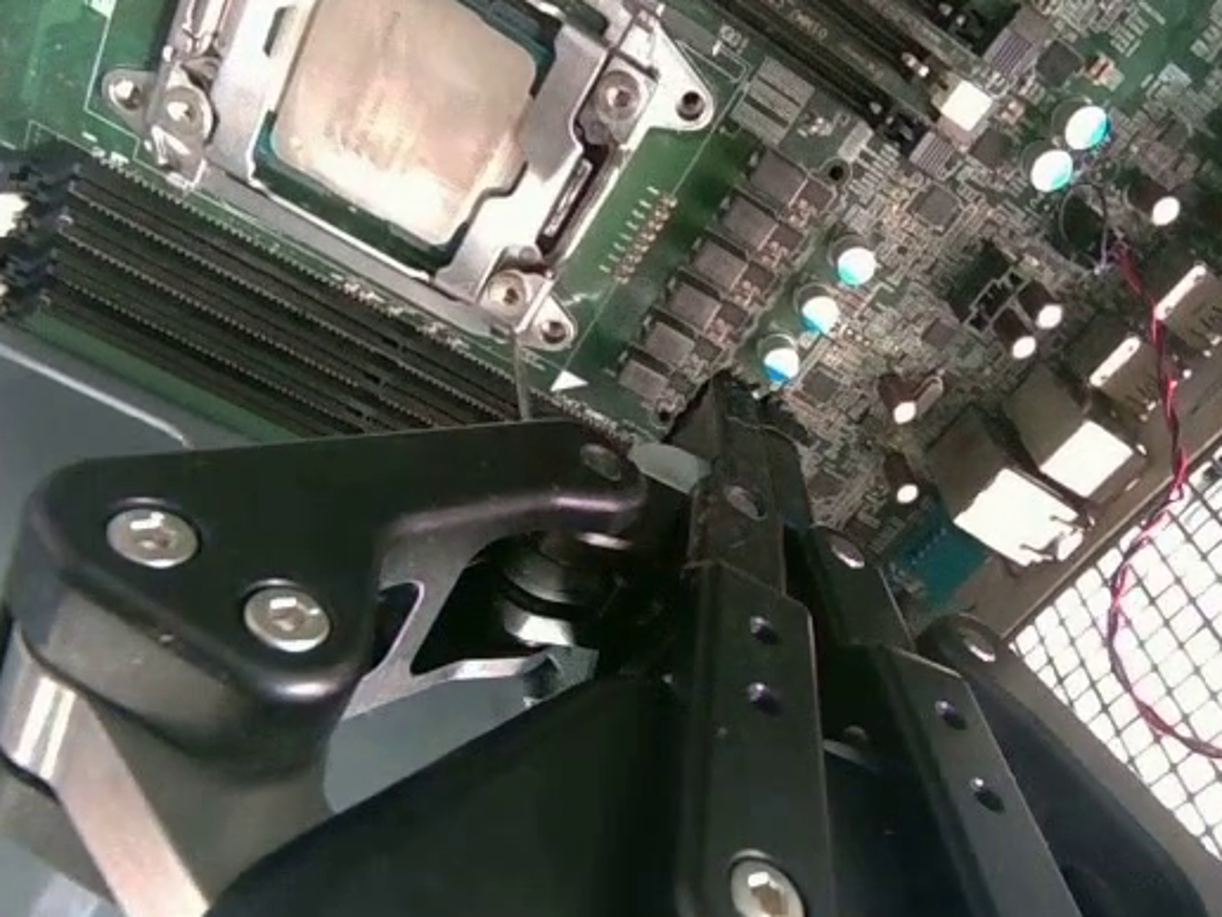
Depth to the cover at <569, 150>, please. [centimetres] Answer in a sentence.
The cover at <569, 150> appears at a camera distance of 18.0 centimetres.

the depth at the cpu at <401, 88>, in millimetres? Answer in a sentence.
The cpu at <401, 88> has a depth from the camera of 173 millimetres.

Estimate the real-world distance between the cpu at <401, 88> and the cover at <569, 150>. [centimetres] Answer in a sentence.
A straight line from the cpu at <401, 88> to the cover at <569, 150> would be 3.3 centimetres long.

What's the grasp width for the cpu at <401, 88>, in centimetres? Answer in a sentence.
A gripper closing on the cpu at <401, 88> needs an opening of about 4.3 centimetres.

